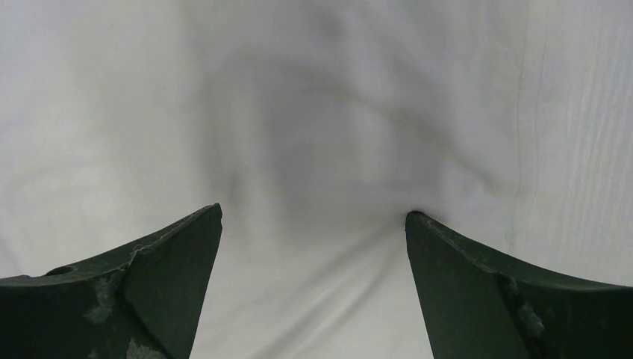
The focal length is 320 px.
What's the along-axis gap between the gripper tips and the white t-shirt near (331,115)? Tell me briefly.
2.8 cm forward.

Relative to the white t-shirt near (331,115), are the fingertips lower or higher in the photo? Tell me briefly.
In the photo, the fingertips appear lower than the white t-shirt near (331,115).

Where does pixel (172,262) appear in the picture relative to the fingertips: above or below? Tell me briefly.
Pixel (172,262) appears below the fingertips in the picture.

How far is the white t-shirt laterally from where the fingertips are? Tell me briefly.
Something like 0.8 cm right.

